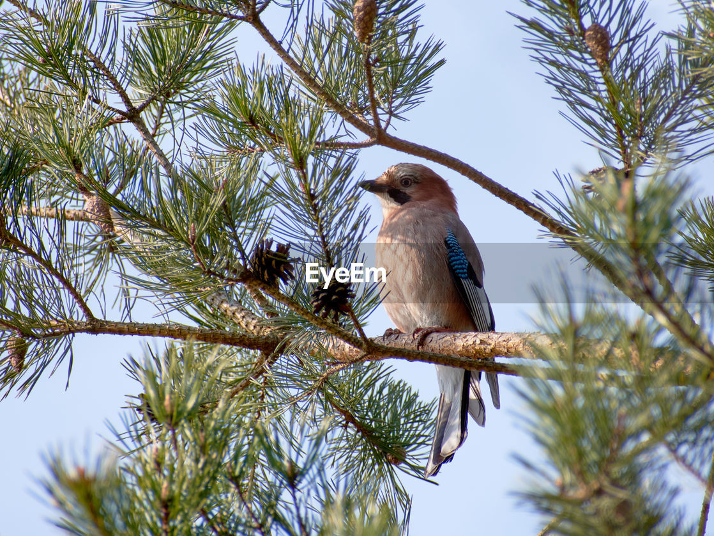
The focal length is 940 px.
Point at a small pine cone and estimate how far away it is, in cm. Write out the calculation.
Location: (271, 263)
Opposite edges: (255, 248), (291, 279)
Size in pixels = √((291 − 255)² + (279 − 248)²) = 48 px
Physical size ≈ 4.4 cm
Distance = focal length × physical size / size in pixels = 940 × 4.4 / 48 = 86.2 cm
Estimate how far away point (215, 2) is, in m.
0.947
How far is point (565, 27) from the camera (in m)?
0.882
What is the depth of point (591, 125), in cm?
91.8
